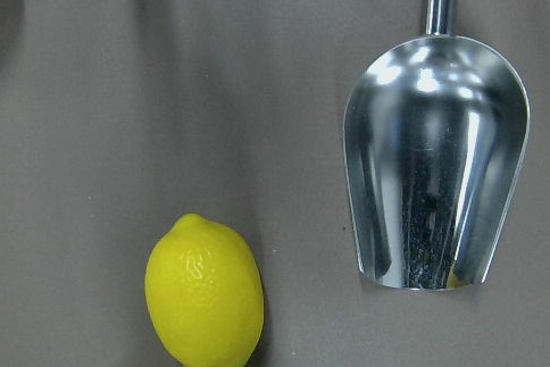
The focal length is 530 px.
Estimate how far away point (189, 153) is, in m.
0.342
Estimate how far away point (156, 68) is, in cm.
34.6
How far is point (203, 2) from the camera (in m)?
0.344
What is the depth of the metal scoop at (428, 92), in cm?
28.0
